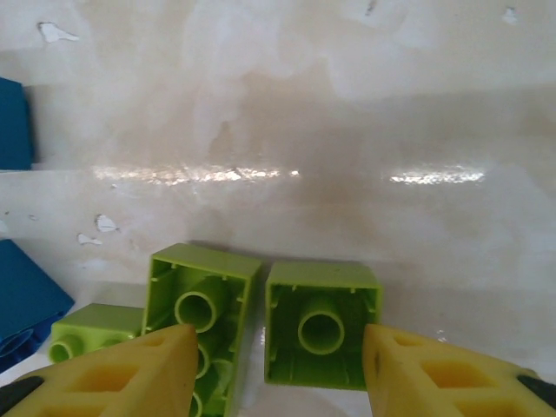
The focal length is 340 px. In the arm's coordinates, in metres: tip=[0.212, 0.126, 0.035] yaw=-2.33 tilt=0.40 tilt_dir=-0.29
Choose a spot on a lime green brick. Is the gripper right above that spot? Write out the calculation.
Lime green brick: at (321, 303)
Where the gripper would land: (289, 317)
Gap right in the image ≈ 0.011 m
Gap up in the image ≈ 0.007 m
Image right, in the arm's axes = (cos(yaw), sin(yaw)) = (cos(-2.33), sin(-2.33)) = (-0.688, -0.725)
Image up, in the arm's axes = (-sin(yaw), cos(yaw)) = (0.725, -0.688)
Move = gap right × image right + gap up × image up = 0.011 × (-0.688, -0.725) + 0.007 × (0.725, -0.688) = (-0.002, -0.013) m
New position = tip + move = (0.212, 0.126) + (-0.002, -0.013) = (0.210, 0.113) m
Distance to move = √((-0.002)² + (-0.013)²) = 0.013 m
Lined up (within 0.02 m)? 0.013 < 0.02, so yes
